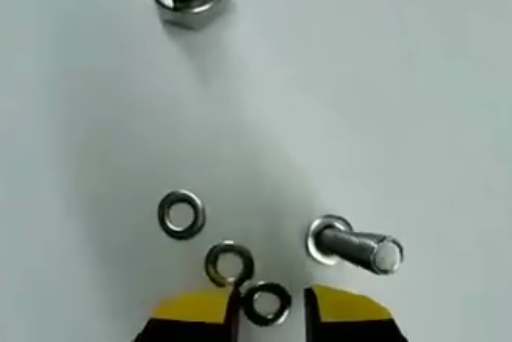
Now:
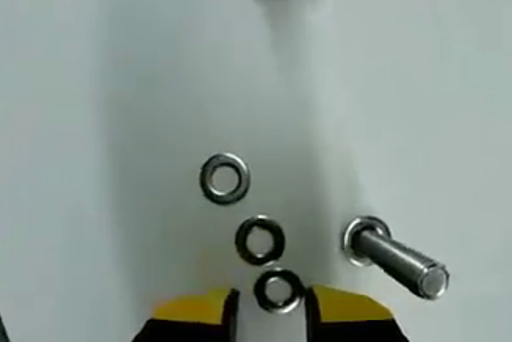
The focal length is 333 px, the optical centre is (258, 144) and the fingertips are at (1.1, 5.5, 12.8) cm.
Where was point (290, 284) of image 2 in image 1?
[277, 296]
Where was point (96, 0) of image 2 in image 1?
[32, 73]
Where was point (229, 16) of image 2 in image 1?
[153, 61]
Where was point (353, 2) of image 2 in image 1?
[266, 20]
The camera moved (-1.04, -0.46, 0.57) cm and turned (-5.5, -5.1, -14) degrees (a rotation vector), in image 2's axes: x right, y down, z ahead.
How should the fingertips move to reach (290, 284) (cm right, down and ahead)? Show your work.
Same point in image 1: (277, 296)
Lens distortion: too large to triangulate
Depth by eye: about 12.1 cm
Right of the camera: about 1.3 cm
Down from the camera: about 5.4 cm
From the fingertips = (right, down, depth) - fingertips = (1.3, 5.4, 12.1) - (1.1, 5.5, 12.8) = (0.2, -0.1, -0.7) cm
Between the fingers? yes
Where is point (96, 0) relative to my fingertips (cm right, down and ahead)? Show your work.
Same point in image 1: (32, 73)
Lens distortion: too large to triangulate
Depth by eye: about 13.5 cm
Right of the camera: about -7.8 cm
Down from the camera: about -6.9 cm
From the fingertips = (right, down, depth) - fingertips = (-7.8, -6.9, 13.5) - (1.1, 5.5, 12.8) = (-8.9, -12.4, 0.7) cm
Between the fingers? no
